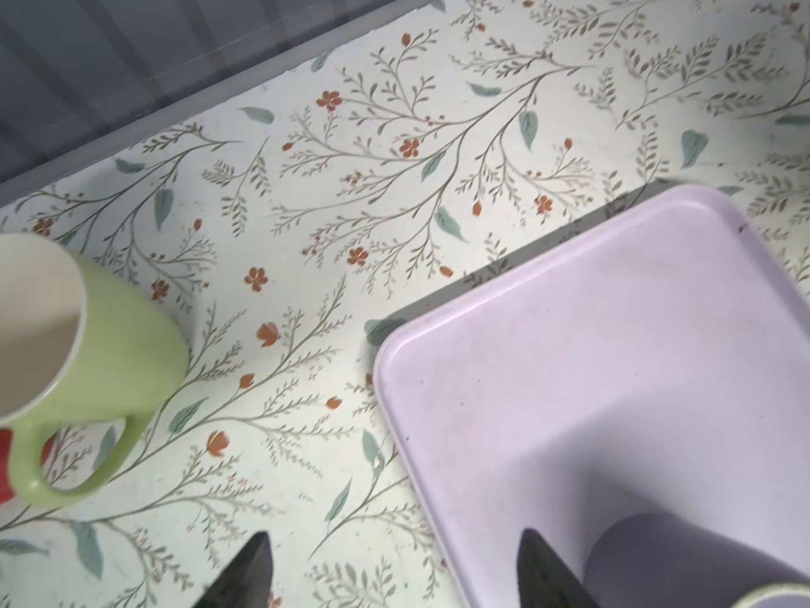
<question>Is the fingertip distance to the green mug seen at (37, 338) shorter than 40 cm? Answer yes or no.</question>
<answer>yes</answer>
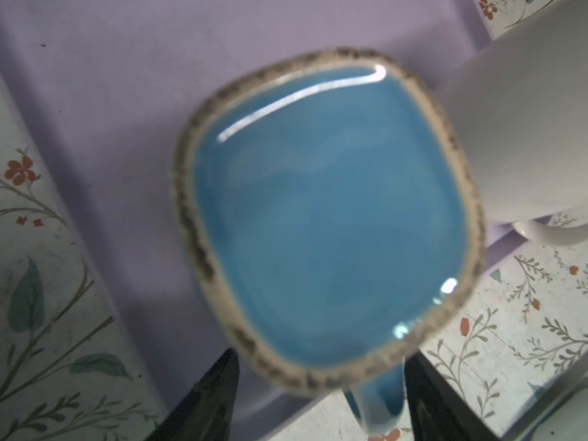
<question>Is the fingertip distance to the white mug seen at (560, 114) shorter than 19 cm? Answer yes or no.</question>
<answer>yes</answer>
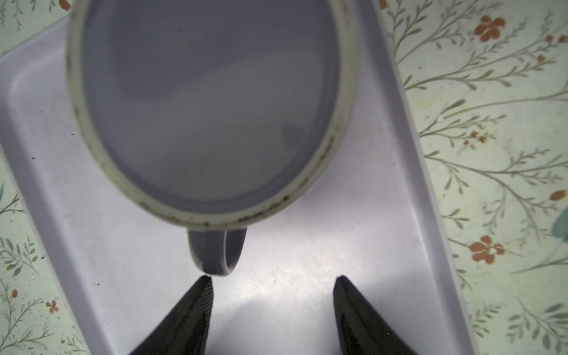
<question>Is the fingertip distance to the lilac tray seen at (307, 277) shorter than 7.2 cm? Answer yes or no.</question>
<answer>yes</answer>
